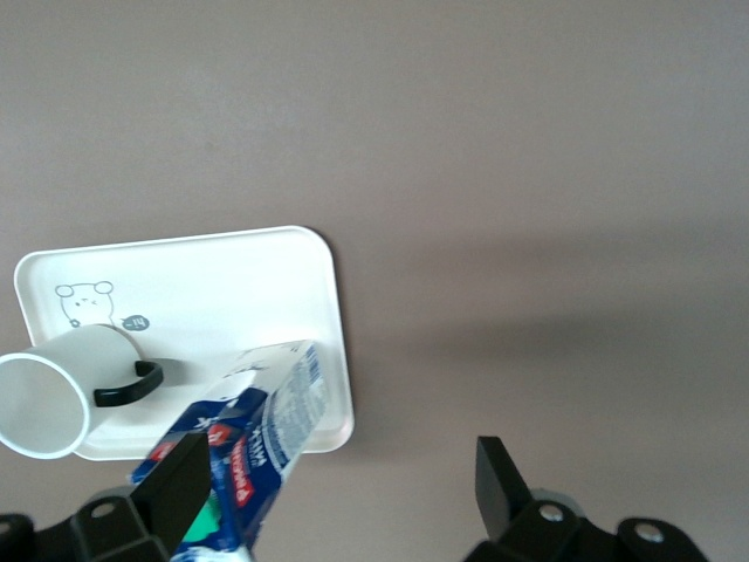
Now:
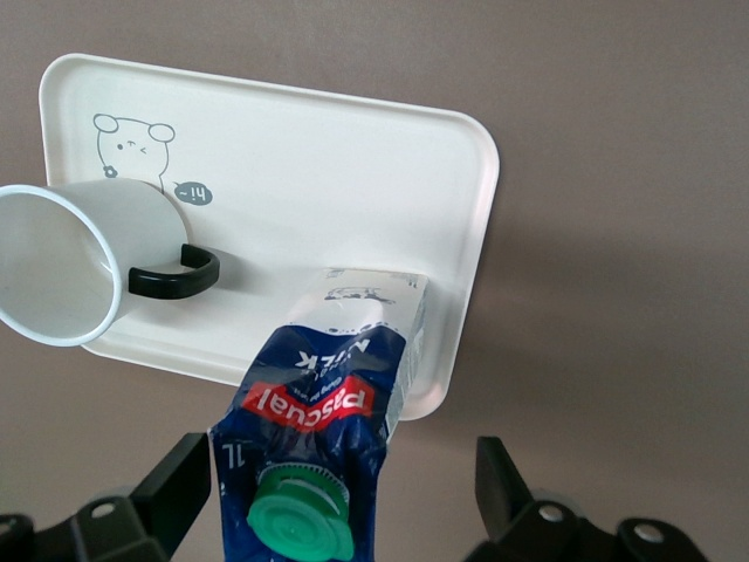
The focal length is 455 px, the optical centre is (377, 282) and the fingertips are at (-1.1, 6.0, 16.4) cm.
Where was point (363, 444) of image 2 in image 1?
[213, 462]
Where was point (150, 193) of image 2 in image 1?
[104, 332]
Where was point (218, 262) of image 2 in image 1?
[161, 368]
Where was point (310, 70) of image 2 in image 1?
[193, 223]
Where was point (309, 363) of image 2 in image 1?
[204, 424]
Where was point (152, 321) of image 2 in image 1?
[129, 423]
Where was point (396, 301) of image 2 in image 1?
[270, 367]
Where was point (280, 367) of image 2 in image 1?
[183, 430]
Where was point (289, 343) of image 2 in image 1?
[193, 414]
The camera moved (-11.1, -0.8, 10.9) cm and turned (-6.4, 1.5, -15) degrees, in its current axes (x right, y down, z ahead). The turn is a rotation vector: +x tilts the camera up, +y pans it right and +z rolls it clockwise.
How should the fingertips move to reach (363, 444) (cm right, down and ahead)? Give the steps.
In image 1: (213, 462)
Lens distortion: small
Corrected for the turn = (213, 462) rotated by (6.4, -1.5, 15) degrees = (171, 359)
Shift in x = 171 - 363 = -192 px
Pixels from centre = 171 - 377 = -206 px
Depth = (focal length * move right - pixels from centre * move ahead) / shift = (455 * (-11.1) - (-206) * 10.9) / (-192) = (-5050.5 - (-2245.4)) / (-192) = -2805.1 / (-192) = 14.6 cm
Right of the camera = (x - centre x) * depth / focal length = (363 - 377) * 14.6 / 455 = -0.4 cm
Down from the camera = (y - centre y) * depth / focal length = (444 - 282) * 14.6 / 455 = 5.2 cm
Offset = (right, down, depth) - fingertips = (-0.4, 5.2, 14.6) - (-1.1, 6.0, 16.4) = (0.7, -0.8, -1.8) cm
Between the fingers? yes
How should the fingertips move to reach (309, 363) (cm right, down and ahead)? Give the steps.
In image 1: (204, 424)
Lens distortion: small
Corrected for the turn = (204, 424) rotated by (6.4, -1.5, 15) degrees = (170, 322)
Shift in x = 170 - 309 = -139 px
Pixels from centre = 170 - 377 = -207 px
Depth = (focal length * move right - pixels from centre * move ahead) / shift = (455 * (-11.1) - (-207) * 10.9) / (-139) = (-5050.5 - (-2256.3)) / (-139) = -2794.2 / (-139) = 20.1 cm
Right of the camera = (x - centre x) * depth / focal length = (309 - 377) * 20.1 / 455 = -3.0 cm
Down from the camera = (y - centre y) * depth / focal length = (363 - 282) * 20.1 / 455 = 3.6 cm
Offset = (right, down, depth) - fingertips = (-3.0, 3.6, 20.1) - (-1.1, 6.0, 16.4) = (-1.9, -2.4, 3.7) cm
Between the fingers? no
